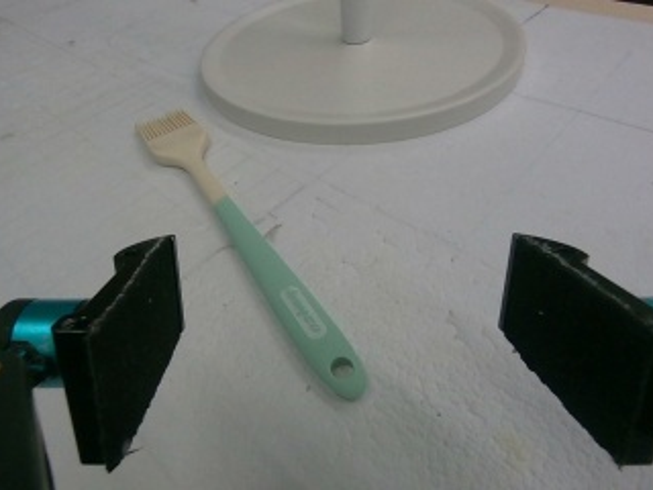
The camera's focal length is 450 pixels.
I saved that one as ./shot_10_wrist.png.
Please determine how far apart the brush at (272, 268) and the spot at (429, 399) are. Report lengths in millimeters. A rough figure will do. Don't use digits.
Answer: seventy-three millimetres
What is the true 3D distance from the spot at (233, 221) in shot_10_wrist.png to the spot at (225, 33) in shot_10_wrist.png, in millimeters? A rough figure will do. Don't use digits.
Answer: one hundred ninety-four millimetres
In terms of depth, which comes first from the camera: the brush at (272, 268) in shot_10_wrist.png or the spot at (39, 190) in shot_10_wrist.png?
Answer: the brush at (272, 268) in shot_10_wrist.png
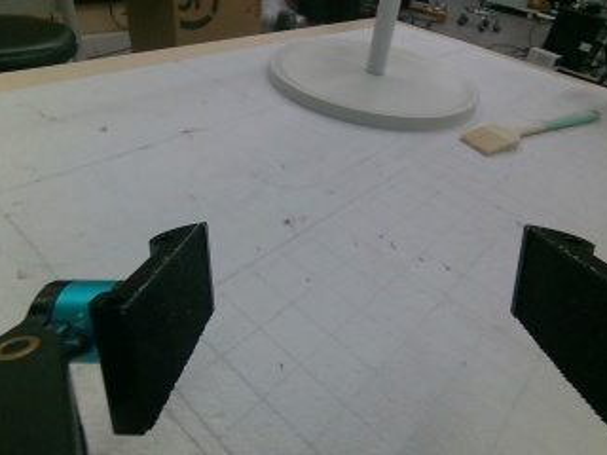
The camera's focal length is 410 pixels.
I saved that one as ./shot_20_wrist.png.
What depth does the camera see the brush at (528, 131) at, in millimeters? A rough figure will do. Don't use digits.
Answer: three hundred sixty-one millimetres
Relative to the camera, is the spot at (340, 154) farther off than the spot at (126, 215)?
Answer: yes
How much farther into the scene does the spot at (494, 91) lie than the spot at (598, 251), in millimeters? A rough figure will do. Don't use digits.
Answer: two hundred six millimetres
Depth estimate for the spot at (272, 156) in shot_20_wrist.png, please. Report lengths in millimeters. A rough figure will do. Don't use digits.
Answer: two hundred eighty millimetres
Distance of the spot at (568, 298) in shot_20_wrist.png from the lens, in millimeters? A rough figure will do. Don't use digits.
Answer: eighty-one millimetres
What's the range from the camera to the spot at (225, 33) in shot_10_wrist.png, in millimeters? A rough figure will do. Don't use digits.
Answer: three hundred sixteen millimetres
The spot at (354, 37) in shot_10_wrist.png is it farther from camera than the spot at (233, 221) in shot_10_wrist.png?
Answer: yes
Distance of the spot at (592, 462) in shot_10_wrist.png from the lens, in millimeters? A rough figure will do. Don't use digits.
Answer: one hundred twenty-two millimetres
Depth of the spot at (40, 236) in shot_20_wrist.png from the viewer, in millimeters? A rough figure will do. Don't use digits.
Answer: one hundred ninety-nine millimetres
